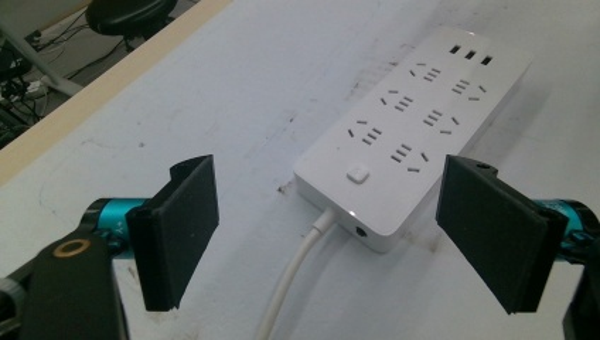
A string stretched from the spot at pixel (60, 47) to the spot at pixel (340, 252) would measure 242.2 centimeters.
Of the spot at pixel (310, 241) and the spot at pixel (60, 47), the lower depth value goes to the spot at pixel (310, 241).
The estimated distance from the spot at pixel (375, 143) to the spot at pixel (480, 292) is 11.6 centimeters.
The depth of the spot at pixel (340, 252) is 21.3 centimeters.
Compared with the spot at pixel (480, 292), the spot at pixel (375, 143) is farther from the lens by 3.8 centimeters.
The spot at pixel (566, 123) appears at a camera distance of 24.8 centimeters.
